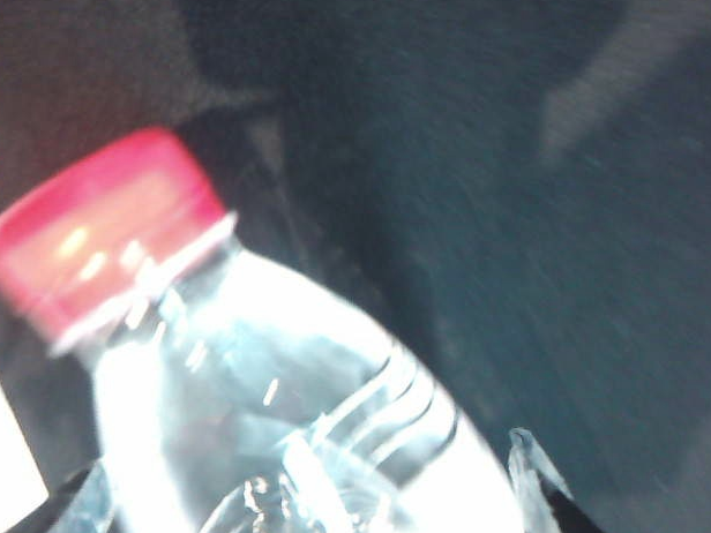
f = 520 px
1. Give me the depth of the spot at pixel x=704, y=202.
The camera is separated from the spot at pixel x=704, y=202 by 10.9 cm.
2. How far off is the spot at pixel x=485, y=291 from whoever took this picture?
The z-distance from the camera to the spot at pixel x=485, y=291 is 11.9 cm.
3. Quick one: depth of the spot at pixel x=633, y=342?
The range from the camera to the spot at pixel x=633, y=342 is 12.2 cm.
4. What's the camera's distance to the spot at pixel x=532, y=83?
Judging by eye, the spot at pixel x=532, y=83 is 10.2 cm from the camera.
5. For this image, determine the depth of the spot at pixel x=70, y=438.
The depth of the spot at pixel x=70, y=438 is 14.0 cm.
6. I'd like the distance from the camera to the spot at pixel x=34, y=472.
The spot at pixel x=34, y=472 lies at roughly 14.6 cm from the camera.
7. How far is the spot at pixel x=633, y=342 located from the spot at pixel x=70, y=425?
The distance separating the spot at pixel x=633, y=342 and the spot at pixel x=70, y=425 is roughly 14.2 cm.
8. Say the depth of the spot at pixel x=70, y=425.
In camera coordinates, the spot at pixel x=70, y=425 has a depth of 13.9 cm.
